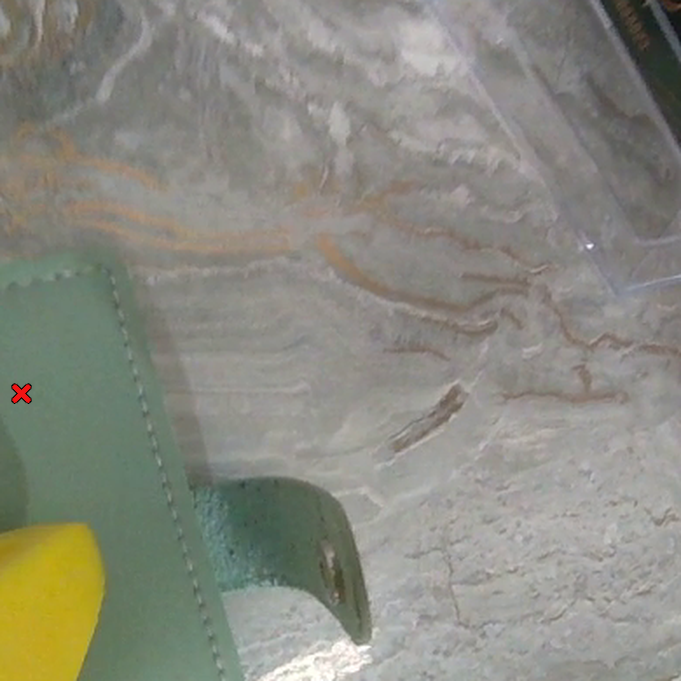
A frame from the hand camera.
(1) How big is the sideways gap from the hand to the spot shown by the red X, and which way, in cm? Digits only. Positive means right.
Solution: -7.2
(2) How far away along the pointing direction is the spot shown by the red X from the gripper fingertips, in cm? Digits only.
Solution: 2.9
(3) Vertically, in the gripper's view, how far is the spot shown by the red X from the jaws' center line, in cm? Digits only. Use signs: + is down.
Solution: -0.8
